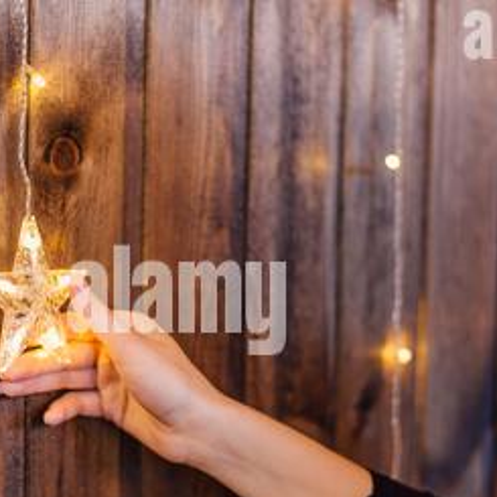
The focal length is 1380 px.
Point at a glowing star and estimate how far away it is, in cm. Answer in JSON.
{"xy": [29, 299], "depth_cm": 96.8}
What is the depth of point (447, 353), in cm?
115.2
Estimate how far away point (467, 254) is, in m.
1.146
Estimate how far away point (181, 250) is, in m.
1.073
